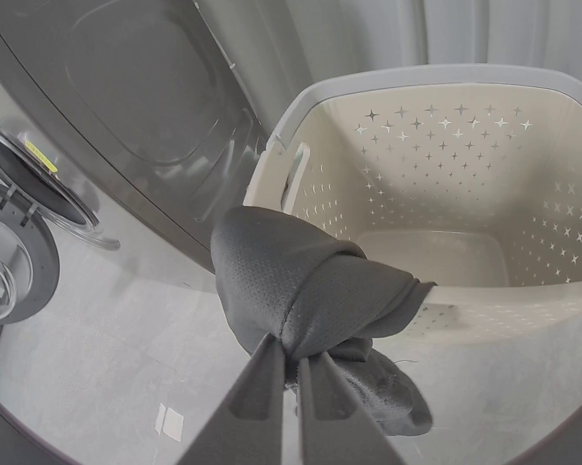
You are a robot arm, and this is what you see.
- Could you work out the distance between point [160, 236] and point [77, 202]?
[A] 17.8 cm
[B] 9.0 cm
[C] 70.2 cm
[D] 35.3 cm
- A
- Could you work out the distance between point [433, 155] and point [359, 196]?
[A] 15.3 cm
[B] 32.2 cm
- A
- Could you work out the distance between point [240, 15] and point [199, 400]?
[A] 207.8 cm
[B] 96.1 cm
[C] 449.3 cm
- B
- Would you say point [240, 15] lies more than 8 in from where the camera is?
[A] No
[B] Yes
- B
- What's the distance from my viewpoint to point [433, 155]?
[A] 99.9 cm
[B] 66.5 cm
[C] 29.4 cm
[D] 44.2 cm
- C
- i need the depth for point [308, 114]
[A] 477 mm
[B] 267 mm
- B
